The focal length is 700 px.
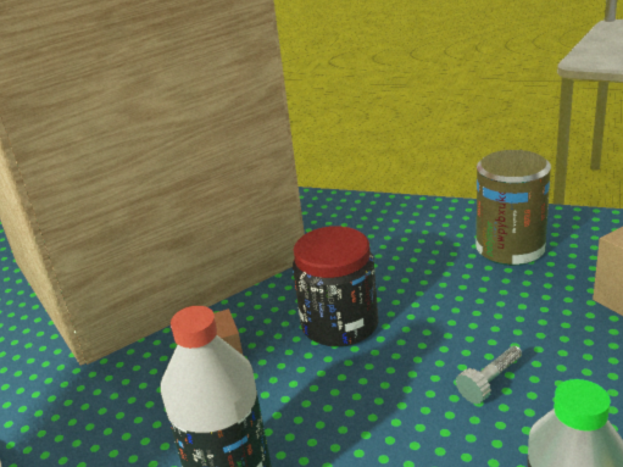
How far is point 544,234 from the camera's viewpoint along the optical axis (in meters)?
0.792

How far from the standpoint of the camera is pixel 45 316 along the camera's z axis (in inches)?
31.71

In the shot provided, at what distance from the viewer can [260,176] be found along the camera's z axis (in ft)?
2.508

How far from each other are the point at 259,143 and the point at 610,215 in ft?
1.419

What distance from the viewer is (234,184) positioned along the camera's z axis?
0.749 metres

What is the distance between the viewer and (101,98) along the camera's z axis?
2.052 feet

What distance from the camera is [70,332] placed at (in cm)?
70.1

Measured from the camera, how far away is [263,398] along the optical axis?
65.9 centimetres

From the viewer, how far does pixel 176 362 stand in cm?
48.2

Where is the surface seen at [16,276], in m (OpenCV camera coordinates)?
(-0.387, 0.056, 0.889)

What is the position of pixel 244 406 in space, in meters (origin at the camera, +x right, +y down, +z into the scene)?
(-0.047, 0.121, 0.491)

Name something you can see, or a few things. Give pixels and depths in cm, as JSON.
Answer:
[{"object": "can", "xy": [512, 206], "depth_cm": 75.8}, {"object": "bottle", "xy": [216, 411], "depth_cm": 47.6}]
